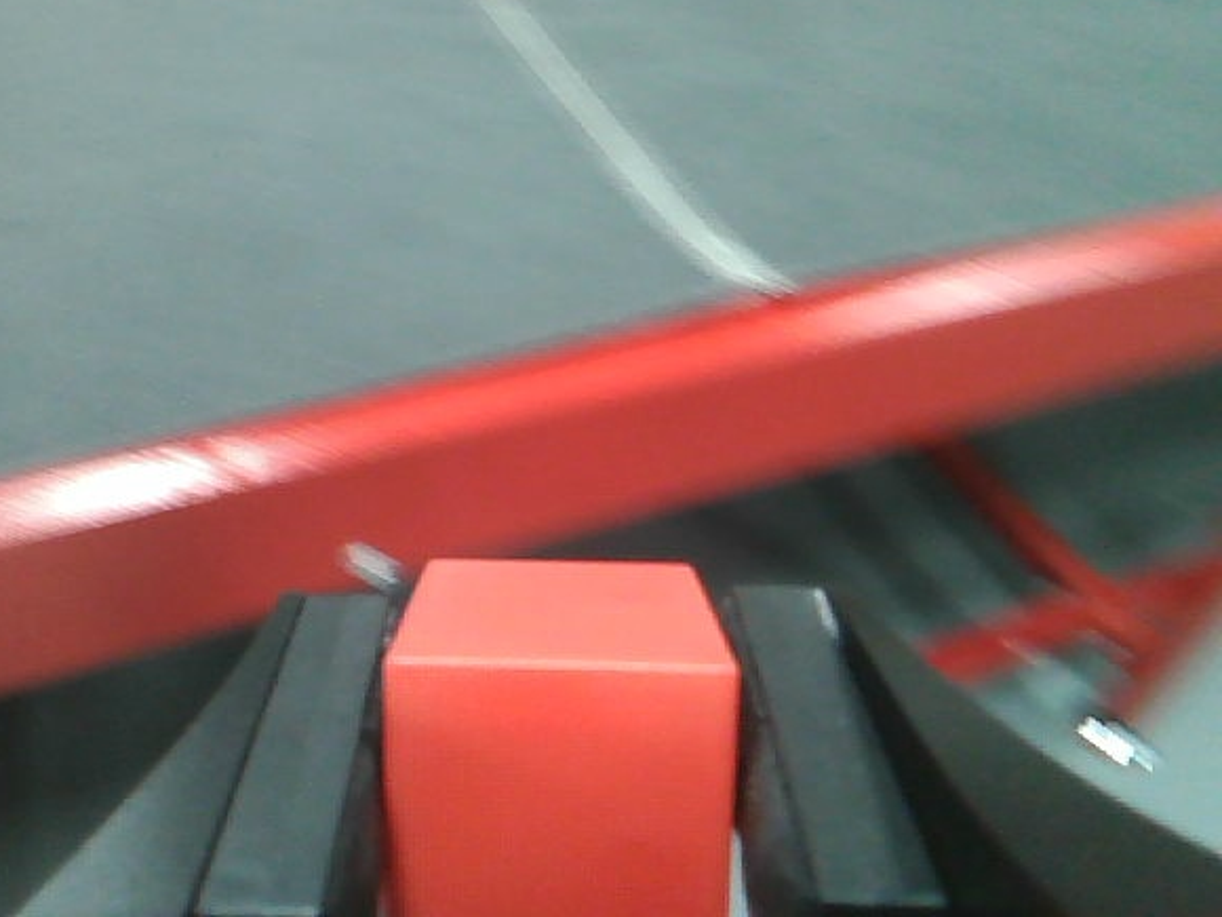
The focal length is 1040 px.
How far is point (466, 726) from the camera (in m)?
0.092
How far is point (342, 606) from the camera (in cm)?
10.1
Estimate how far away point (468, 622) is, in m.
0.099
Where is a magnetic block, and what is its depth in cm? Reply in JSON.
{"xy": [563, 694], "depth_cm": 9.1}
